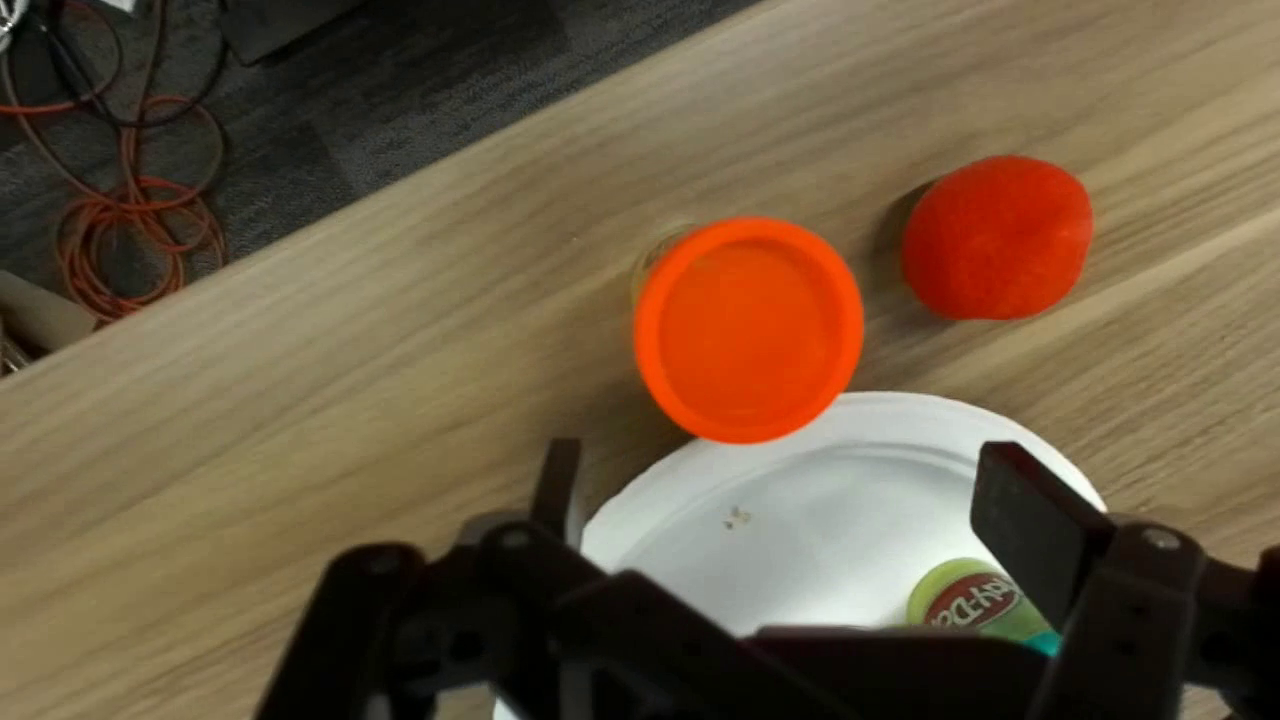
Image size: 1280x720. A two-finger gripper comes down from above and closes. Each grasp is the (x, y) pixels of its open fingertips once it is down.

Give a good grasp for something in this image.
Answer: [[932, 352], [1001, 112]]

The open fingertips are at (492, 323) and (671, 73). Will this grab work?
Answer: No

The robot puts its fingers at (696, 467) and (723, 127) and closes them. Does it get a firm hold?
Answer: Yes

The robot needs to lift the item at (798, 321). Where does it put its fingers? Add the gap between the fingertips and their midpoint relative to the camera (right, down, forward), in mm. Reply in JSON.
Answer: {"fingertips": [[629, 417], [806, 192]], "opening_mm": 72, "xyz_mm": [18, -14, 187]}

